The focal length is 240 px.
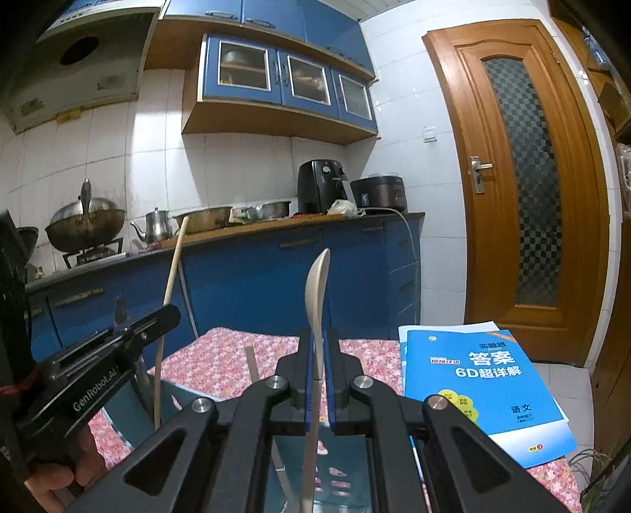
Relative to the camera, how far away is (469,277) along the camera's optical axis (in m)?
1.107

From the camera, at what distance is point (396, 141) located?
4.154 ft

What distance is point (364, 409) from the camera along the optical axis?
7.2 cm

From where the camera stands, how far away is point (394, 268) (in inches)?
45.03

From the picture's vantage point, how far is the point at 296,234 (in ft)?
2.447

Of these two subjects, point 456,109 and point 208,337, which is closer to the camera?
point 208,337

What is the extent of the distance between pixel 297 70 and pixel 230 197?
74.4cm

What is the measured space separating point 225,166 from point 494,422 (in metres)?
1.280

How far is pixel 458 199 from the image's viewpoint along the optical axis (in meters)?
1.104

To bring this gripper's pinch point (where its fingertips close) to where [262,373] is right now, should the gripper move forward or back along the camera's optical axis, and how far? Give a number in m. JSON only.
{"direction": "forward", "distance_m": 0.202}

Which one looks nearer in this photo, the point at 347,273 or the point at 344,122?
the point at 347,273

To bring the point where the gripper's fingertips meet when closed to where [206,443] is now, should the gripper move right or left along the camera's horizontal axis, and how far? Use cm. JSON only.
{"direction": "left", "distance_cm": 3.4}

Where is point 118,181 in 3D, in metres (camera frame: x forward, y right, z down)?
(0.716, -0.840, -0.395)

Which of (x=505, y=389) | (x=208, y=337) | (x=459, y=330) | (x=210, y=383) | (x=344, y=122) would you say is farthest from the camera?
(x=344, y=122)

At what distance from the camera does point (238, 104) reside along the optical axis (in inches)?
29.64

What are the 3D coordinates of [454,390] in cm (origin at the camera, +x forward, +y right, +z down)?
(22.3, 15.8, 13.3)

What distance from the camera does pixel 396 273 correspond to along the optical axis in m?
1.159

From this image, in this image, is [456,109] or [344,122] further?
[344,122]

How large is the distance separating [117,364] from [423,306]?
5.039 feet

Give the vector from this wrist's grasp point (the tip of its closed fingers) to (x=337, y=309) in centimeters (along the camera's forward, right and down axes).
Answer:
(77.6, 7.8, 9.7)

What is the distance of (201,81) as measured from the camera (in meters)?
0.625

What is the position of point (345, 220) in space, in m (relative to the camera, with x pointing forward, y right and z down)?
(0.860, 0.106, -0.195)

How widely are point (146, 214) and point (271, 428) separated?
1021mm

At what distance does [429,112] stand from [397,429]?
4.997ft

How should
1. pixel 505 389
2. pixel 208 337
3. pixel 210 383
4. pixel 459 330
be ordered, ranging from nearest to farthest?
pixel 505 389
pixel 210 383
pixel 459 330
pixel 208 337

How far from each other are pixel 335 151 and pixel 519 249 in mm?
1279

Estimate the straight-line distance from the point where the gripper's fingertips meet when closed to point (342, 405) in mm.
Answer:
57
